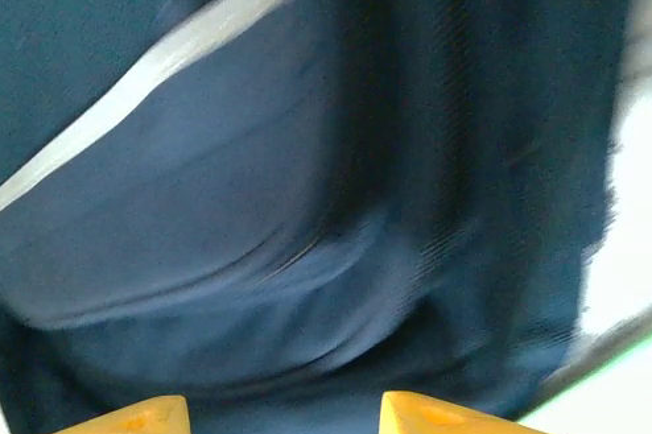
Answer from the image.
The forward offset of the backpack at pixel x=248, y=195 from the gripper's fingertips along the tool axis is 7.8 centimetres.
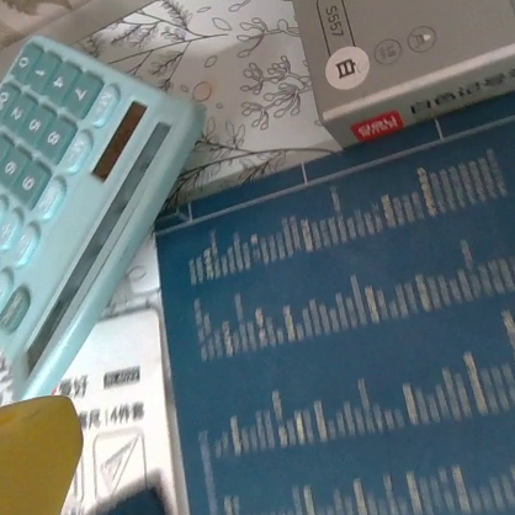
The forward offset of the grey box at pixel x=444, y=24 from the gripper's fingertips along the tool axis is 8.7 centimetres.
